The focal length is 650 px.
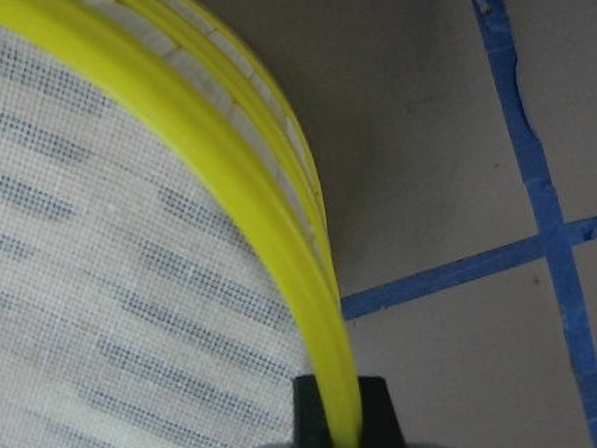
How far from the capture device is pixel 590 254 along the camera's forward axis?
0.251 metres

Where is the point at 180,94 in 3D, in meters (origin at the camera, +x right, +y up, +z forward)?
(-0.019, 0.021, 0.104)

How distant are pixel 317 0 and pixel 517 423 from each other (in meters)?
0.190

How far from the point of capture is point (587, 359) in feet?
0.878

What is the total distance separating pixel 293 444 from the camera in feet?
0.426

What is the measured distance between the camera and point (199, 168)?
107 mm

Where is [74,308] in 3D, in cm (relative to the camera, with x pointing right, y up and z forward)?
(-5.2, -2.0, 15.1)

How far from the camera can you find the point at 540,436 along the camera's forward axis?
0.281 m

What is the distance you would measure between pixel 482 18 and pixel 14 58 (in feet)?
0.507

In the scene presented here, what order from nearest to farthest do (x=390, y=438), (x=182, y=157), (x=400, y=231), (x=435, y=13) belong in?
(x=182, y=157), (x=390, y=438), (x=435, y=13), (x=400, y=231)

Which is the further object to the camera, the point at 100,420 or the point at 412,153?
the point at 412,153

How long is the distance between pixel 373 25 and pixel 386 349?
127 mm

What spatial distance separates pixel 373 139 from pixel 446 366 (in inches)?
3.93

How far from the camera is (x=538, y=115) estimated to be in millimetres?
231

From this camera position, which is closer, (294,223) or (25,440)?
(294,223)

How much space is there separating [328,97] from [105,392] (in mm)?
123

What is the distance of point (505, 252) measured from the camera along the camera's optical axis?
0.250m

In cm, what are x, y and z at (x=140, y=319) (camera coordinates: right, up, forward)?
(-3.7, -2.2, 15.3)

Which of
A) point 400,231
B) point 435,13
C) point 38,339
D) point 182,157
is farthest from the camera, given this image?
point 400,231

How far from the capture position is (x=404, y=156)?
0.236m

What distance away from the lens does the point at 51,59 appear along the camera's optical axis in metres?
0.128

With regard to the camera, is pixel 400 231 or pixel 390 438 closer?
pixel 390 438

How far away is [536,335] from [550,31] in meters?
0.118
